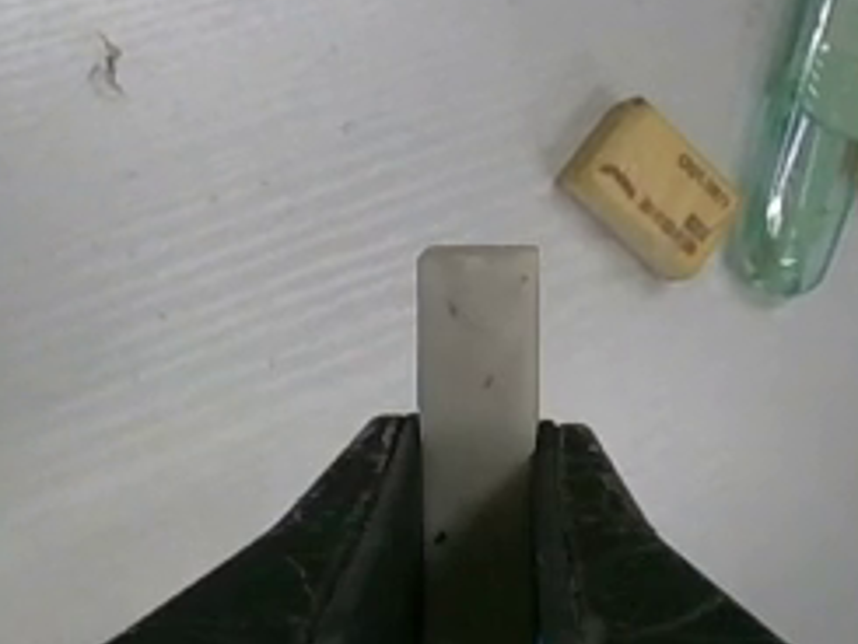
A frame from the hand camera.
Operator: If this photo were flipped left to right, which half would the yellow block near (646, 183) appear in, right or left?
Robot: left
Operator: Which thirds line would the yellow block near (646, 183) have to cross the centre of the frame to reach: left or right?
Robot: left
